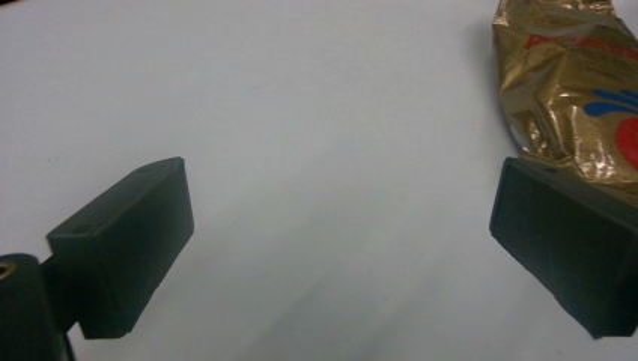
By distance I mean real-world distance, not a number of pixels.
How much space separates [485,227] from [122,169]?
18.8 cm

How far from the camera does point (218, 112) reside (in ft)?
0.67

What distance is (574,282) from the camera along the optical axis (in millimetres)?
68

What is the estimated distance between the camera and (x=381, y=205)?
160 millimetres

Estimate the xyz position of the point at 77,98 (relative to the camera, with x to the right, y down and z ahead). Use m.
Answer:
(-0.159, -0.054, 0.214)

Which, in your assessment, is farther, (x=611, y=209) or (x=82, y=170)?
(x=82, y=170)

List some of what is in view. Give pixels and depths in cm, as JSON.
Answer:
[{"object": "pouch", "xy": [572, 91], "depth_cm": 16.9}]

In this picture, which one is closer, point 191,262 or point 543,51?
point 191,262

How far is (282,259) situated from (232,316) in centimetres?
3.0

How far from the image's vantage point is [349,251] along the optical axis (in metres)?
0.14

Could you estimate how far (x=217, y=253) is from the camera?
145 millimetres

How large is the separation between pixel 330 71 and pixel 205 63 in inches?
3.58

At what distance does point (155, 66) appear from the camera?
0.769 feet

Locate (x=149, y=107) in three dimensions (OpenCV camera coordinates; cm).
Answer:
(-10.7, -4.6, 20.7)

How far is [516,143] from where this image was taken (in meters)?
0.18

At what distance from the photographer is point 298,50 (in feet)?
0.79

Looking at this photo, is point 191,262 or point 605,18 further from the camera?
point 605,18

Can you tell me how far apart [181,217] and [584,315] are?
9.3 centimetres
